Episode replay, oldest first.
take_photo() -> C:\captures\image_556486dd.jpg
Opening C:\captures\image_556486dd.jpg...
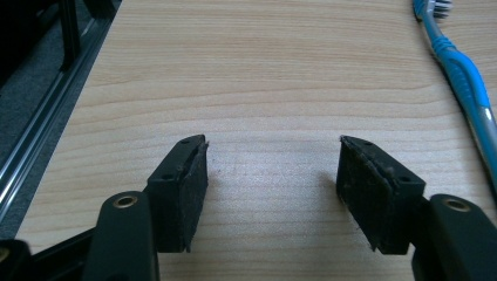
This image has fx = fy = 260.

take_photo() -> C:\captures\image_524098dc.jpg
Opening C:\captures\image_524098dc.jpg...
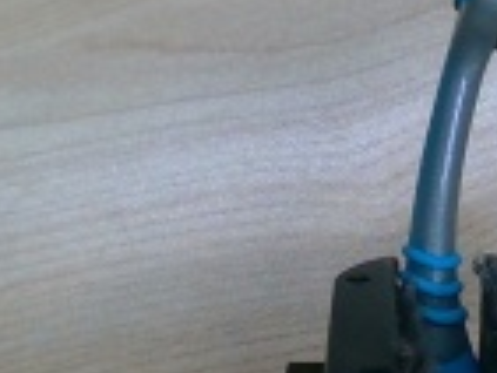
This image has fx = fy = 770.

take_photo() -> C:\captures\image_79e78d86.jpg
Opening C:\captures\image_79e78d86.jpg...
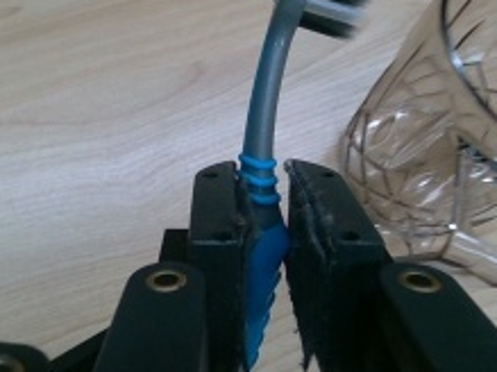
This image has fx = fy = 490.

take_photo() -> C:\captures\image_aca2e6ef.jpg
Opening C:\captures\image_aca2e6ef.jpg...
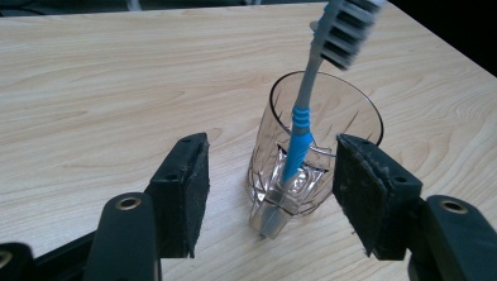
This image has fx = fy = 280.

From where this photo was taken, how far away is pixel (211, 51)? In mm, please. About 361 mm.
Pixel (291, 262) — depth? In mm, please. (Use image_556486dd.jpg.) About 93 mm.
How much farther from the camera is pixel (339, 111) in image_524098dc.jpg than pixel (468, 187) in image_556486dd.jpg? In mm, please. 54 mm.
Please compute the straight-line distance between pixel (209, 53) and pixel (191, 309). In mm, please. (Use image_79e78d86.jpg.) About 194 mm.
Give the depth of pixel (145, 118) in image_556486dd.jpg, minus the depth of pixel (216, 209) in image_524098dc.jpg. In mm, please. -34 mm.
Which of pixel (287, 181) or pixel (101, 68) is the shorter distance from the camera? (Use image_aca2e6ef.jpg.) Pixel (287, 181).
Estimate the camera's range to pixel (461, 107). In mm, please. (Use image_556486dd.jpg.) About 129 mm.
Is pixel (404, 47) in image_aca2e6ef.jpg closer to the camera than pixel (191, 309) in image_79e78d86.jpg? No.
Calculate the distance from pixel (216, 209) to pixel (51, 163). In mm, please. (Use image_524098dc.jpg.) About 36 mm.
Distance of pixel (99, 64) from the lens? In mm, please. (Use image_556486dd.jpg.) About 144 mm.
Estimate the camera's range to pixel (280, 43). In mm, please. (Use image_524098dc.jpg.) About 168 mm.
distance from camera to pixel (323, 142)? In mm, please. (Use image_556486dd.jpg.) About 118 mm.
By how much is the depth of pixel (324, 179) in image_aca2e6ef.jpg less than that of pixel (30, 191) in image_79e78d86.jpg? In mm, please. 36 mm.
